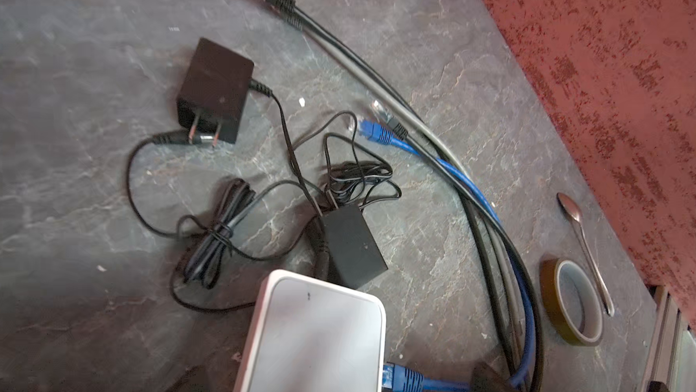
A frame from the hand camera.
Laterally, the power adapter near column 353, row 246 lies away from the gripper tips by 1.1 cm right.
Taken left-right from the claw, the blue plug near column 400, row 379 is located 3.5 cm right.
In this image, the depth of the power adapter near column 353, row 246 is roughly 17.1 cm.
